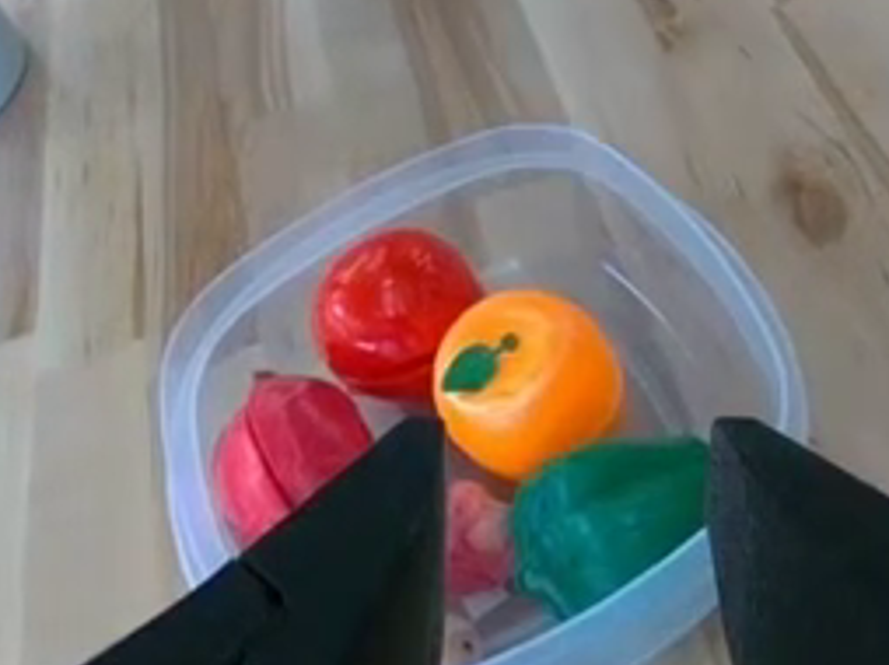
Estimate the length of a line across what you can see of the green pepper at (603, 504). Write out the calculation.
True size ≈ 3.2 cm
Opposite edges: (570, 455), (646, 568)
Size in the image = √((646 − 570)² + (568 − 455)²) = 136 px
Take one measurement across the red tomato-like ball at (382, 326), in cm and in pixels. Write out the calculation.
True size ≈ 5.2 cm
Opposite edges: (353, 385), (430, 231)
Size in the image = √((430 − 353)² + (385 − 231)²) = 172 px
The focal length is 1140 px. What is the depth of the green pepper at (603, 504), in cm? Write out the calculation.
Depth = focal length × true size ÷ size in the image = 1140 × 3.2 ÷ 136 = 26.8 cm
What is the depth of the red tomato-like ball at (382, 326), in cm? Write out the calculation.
Depth = focal length × true size ÷ size in the image = 1140 × 5.2 ÷ 172 = 34.5 cm
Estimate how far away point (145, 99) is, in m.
0.511
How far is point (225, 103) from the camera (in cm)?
49.4
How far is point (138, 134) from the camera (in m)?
0.498
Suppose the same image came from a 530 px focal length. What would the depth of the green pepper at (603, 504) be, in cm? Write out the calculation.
Depth = focal length × true size ÷ size in the image = 530 × 3.2 ÷ 136 = 12.5 cm
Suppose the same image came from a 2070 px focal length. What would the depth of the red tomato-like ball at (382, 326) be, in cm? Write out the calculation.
Depth = focal length × true size ÷ size in the image = 2070 × 5.2 ÷ 172 = 62.6 cm
